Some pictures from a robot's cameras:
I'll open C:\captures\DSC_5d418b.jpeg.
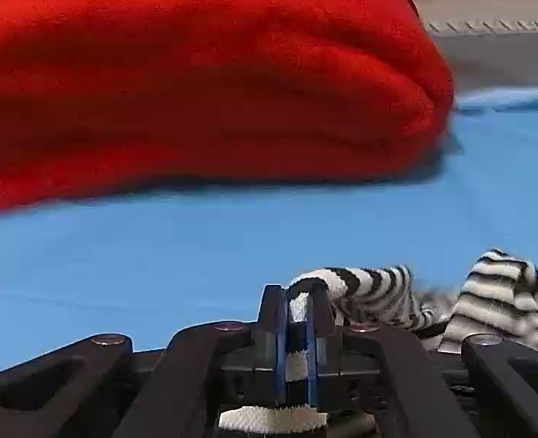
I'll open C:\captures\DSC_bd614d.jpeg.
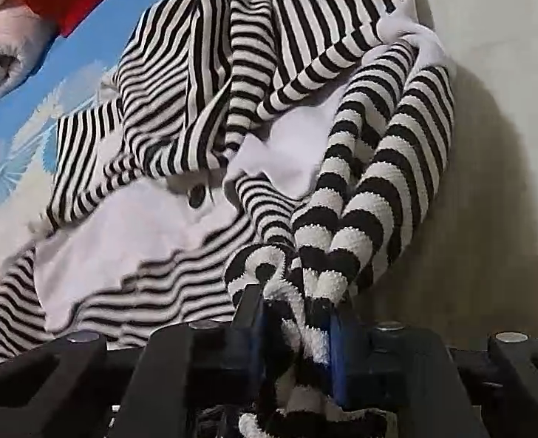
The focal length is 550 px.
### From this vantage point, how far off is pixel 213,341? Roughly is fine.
Approximately 10 cm

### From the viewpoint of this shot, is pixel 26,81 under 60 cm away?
No

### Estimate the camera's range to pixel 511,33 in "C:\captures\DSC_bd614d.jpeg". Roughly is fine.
Approximately 34 cm

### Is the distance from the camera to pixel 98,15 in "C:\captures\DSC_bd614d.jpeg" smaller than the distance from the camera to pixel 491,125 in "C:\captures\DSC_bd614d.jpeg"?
No

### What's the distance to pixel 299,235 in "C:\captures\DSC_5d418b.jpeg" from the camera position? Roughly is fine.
Approximately 46 cm

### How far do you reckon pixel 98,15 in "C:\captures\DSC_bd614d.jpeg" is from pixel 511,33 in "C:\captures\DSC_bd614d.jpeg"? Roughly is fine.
Approximately 93 cm

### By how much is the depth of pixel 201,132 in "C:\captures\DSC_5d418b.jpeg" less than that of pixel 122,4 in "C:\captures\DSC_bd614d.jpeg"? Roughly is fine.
46 cm

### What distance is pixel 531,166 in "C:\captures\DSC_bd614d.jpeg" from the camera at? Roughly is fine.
Approximately 28 cm

